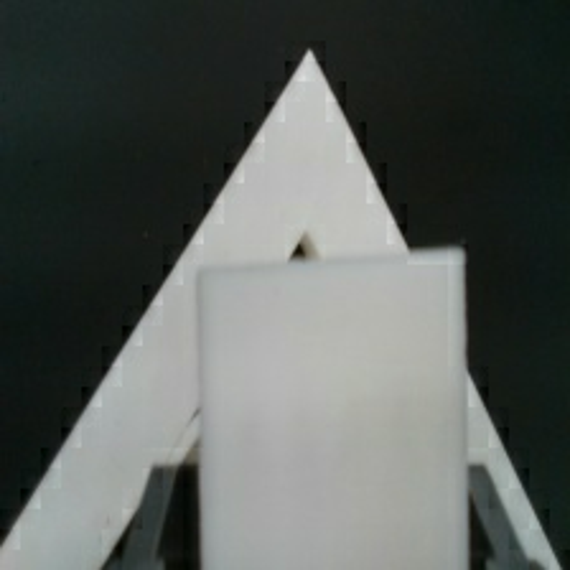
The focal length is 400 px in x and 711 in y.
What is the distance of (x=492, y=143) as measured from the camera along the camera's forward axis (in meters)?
0.152

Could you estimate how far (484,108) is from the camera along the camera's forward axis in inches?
5.93

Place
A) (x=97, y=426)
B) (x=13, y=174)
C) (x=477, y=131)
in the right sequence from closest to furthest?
(x=97, y=426), (x=13, y=174), (x=477, y=131)

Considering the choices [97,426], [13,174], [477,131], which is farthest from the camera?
[477,131]

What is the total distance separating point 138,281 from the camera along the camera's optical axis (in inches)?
5.30

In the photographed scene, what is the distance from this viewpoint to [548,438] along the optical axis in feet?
0.527

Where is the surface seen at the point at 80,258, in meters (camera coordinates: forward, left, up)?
(0.132, 0.068, 0.004)

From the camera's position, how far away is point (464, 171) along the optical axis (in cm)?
15.1

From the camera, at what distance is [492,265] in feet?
0.504

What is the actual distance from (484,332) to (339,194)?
0.077 meters

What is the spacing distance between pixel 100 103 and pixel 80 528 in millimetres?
74

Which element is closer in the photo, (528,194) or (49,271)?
(49,271)

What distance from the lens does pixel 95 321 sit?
13.4cm

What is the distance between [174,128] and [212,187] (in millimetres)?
16

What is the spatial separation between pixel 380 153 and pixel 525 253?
0.062 m

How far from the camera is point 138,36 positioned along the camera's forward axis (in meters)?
0.132

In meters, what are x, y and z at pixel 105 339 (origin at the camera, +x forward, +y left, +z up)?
(0.134, 0.061, -0.011)

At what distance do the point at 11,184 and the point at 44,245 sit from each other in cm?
1.5

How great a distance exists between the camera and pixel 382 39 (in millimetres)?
144

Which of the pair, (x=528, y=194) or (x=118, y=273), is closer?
(x=118, y=273)

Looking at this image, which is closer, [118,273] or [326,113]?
[326,113]

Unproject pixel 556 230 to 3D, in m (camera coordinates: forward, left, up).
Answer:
(0.157, -0.104, 0.011)

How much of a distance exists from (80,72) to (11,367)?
0.059 m
